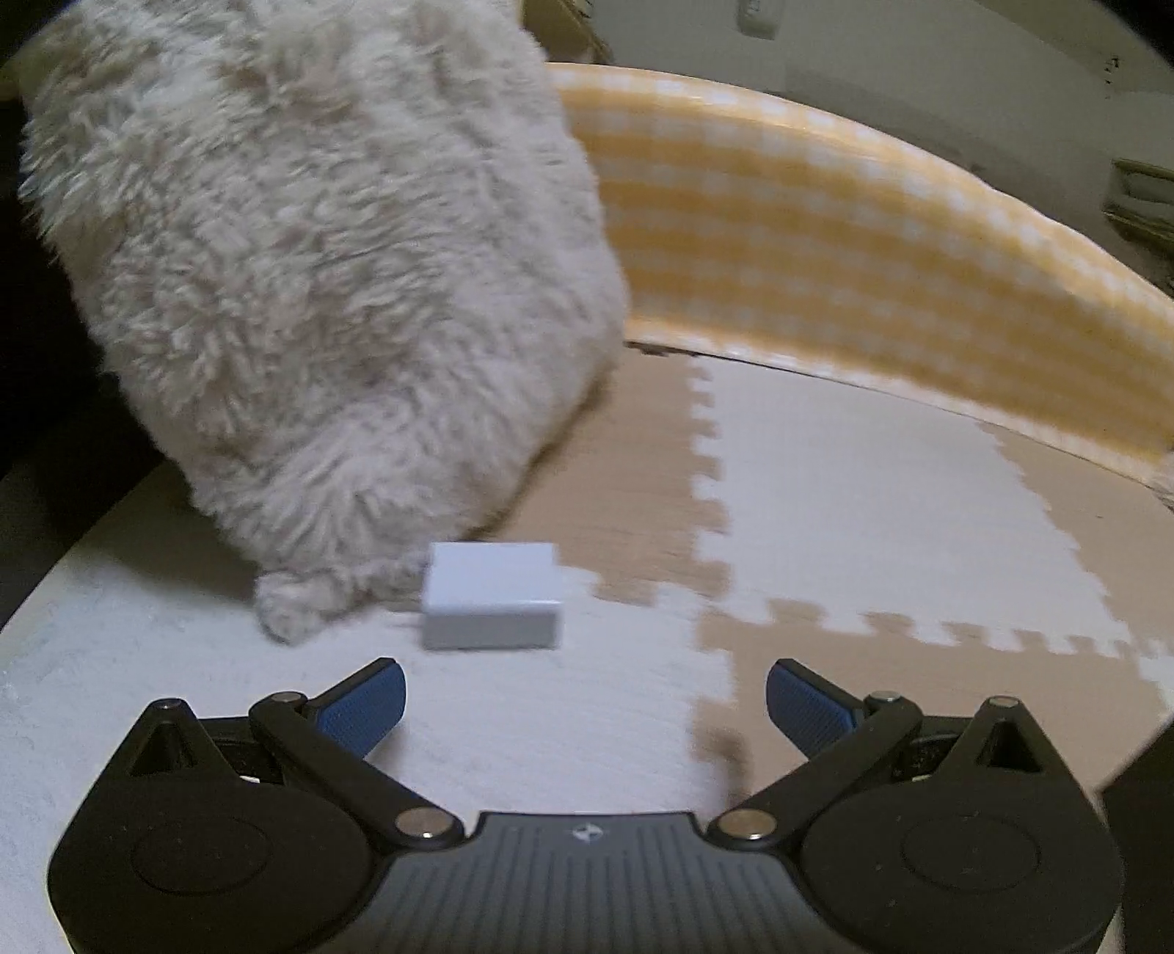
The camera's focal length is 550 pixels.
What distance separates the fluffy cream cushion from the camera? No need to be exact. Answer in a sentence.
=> Measured from the camera, the fluffy cream cushion is 15cm away.
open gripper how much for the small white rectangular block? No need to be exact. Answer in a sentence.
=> Edge to edge, the small white rectangular block spans 5cm.
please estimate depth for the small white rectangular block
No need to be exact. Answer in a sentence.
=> Measured from the camera, the small white rectangular block is 18cm away.
